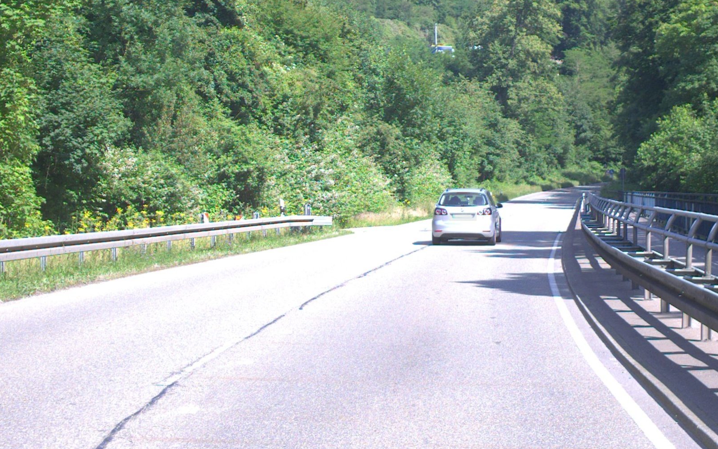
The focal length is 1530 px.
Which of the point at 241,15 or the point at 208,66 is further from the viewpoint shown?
the point at 241,15

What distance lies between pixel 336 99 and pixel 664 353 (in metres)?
53.4

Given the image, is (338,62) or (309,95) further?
(338,62)

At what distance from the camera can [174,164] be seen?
4850 centimetres

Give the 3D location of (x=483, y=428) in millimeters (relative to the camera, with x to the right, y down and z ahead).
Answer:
(813, 1317, 9984)

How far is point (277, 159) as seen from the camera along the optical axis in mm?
56261

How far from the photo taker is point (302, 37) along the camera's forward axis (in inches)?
2983

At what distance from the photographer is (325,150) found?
65888mm

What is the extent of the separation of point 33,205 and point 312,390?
1971cm

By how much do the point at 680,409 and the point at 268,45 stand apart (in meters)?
52.3

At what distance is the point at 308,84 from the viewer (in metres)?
67.2

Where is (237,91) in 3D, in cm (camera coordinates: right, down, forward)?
(-480, -523, 6073)

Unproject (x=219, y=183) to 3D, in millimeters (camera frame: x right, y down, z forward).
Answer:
(-4934, -1424, 54202)

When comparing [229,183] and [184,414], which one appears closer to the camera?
[184,414]

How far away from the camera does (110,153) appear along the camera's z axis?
44245 millimetres

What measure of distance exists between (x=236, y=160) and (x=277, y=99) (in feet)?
38.8

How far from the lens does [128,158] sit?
153 feet

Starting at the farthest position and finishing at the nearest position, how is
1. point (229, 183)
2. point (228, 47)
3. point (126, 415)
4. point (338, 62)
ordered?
point (338, 62) → point (228, 47) → point (229, 183) → point (126, 415)

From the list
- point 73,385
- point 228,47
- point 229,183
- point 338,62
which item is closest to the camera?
point 73,385

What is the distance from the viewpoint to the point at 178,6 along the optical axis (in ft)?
177

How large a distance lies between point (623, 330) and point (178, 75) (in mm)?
39087

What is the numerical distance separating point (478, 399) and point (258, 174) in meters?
44.8

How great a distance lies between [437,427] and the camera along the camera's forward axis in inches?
385
